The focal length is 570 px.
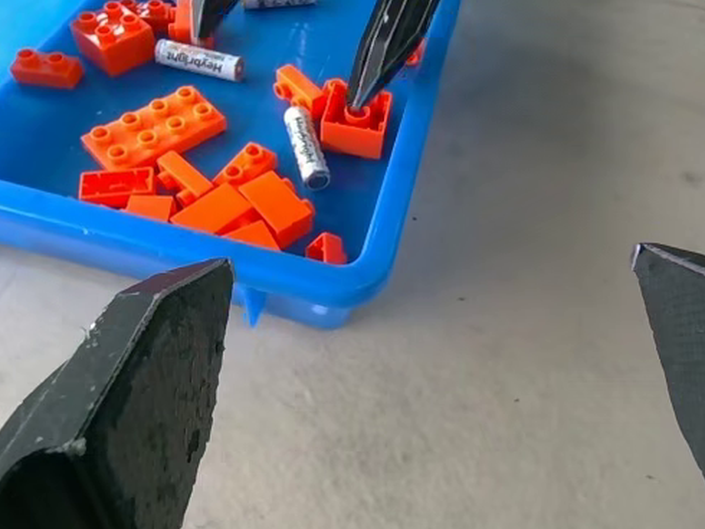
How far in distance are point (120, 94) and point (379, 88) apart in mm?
142

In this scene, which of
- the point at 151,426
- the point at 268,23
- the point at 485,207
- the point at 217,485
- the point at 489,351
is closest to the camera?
the point at 151,426

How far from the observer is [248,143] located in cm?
28.1

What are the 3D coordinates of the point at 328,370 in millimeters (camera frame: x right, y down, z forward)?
(-9, 43, 234)

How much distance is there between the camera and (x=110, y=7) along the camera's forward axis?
298 millimetres

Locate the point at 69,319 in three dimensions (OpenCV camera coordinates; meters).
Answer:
(-0.114, 0.022, 0.237)

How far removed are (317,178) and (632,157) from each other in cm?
17.7

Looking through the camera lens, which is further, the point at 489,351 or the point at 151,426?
the point at 489,351

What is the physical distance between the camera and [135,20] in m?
0.290

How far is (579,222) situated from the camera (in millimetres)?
278

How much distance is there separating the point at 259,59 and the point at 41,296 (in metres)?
0.165

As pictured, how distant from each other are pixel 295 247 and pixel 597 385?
0.464 ft

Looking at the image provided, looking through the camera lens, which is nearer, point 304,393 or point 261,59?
point 304,393

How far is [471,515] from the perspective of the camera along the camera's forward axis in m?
0.207

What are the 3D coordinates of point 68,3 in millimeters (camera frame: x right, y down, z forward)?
(-156, -144, 315)

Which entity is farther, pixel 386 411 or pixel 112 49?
pixel 112 49

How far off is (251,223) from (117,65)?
126mm

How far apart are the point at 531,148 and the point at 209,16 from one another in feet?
0.582

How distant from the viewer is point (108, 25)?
28.7cm

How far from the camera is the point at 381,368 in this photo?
9.29 inches

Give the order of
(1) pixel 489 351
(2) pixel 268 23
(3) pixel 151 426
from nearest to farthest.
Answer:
(3) pixel 151 426 < (1) pixel 489 351 < (2) pixel 268 23

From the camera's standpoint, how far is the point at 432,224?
27.2 cm

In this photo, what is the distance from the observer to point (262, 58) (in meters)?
0.315
